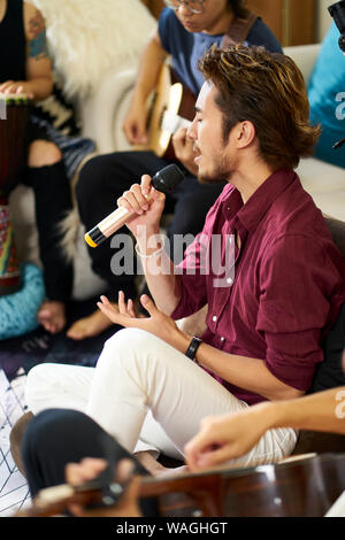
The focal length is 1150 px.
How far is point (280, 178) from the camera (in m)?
3.26
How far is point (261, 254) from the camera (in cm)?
317.4
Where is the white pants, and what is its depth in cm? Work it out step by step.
Location: (146, 398)
Endpoints: (33, 368), (296, 437)
Apparent size = √((296 − 33)² + (437 − 368)²) = 272 px
Physical size ≈ 72.0 cm
Distance from the camera = focal length × physical size / apparent size = 1150 × 72.0 / 272 = 304.4 cm
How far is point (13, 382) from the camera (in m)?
4.25
